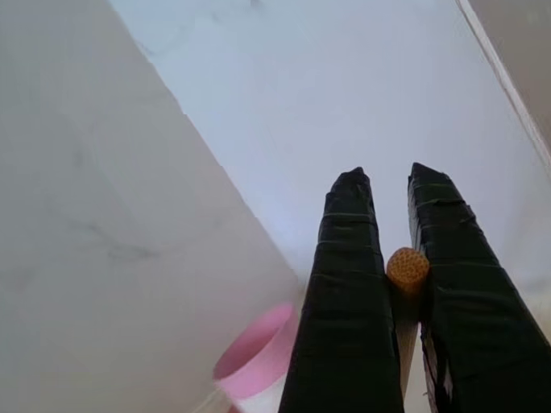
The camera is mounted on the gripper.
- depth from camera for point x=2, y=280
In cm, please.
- Roughly 58.0 centimetres from the viewpoint.
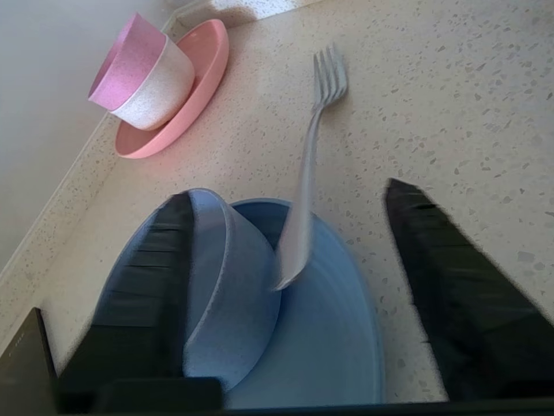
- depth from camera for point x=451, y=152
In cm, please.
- Roughly 19.9 centimetres from the viewpoint.
